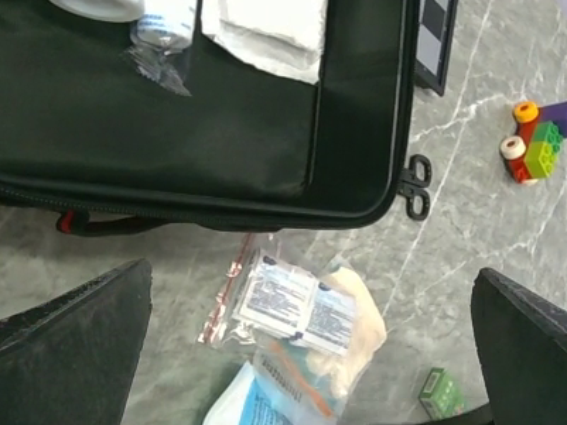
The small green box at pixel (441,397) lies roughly 413 mm from the fingertips.
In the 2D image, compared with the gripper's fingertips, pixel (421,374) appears lower.
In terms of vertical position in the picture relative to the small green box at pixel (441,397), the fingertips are further up.
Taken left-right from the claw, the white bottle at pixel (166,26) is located 84 mm to the left.
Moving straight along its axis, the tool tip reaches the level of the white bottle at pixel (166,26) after 177 mm.
